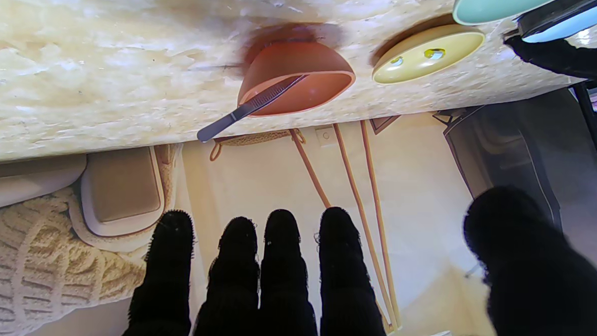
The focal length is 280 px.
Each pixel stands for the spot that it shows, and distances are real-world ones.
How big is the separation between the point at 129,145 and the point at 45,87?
20.7 cm

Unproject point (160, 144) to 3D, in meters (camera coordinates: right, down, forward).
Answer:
(-0.221, -0.038, 0.434)

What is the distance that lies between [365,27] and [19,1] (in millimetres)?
212

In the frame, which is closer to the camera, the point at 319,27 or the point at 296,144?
the point at 319,27

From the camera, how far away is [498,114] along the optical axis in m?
0.82

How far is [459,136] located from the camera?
2.484ft

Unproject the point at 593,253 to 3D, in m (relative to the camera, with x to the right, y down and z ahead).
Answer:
(0.803, 0.234, 0.756)

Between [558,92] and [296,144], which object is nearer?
[296,144]

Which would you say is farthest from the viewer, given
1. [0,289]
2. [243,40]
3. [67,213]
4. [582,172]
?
[582,172]

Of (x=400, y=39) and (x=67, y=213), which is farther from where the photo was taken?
(x=67, y=213)

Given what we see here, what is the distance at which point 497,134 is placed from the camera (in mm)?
814

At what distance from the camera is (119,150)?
42.1 cm

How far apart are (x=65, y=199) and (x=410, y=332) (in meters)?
0.61

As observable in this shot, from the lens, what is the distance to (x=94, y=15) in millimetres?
145

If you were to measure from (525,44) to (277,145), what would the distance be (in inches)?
15.36

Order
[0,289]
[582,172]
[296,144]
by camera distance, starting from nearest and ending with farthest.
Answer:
[0,289] < [296,144] < [582,172]

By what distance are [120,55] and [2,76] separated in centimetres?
7.8

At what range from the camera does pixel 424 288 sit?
55.8 centimetres

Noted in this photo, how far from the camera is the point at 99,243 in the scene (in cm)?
36.0

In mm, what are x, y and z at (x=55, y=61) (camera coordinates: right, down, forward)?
(-159, -70, 174)

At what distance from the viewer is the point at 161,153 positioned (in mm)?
449

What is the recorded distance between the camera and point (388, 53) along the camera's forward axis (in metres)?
0.26

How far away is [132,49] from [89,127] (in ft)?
0.55
